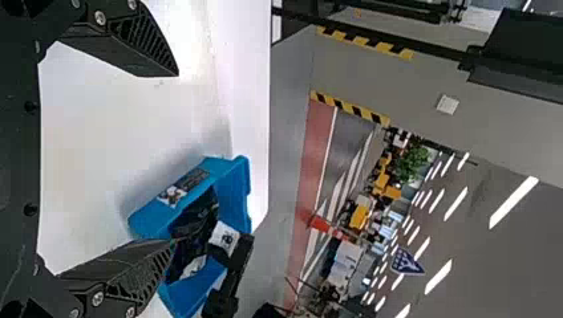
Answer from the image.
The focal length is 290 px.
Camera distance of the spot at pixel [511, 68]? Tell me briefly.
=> It's 4.0 ft away.
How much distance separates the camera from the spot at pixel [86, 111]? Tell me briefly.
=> It's roughly 1.1 ft from the lens.
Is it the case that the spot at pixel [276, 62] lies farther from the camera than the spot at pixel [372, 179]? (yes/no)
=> No.
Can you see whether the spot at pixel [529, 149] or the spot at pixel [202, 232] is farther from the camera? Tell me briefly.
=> The spot at pixel [529, 149].
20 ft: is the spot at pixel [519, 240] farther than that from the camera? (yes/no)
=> No.
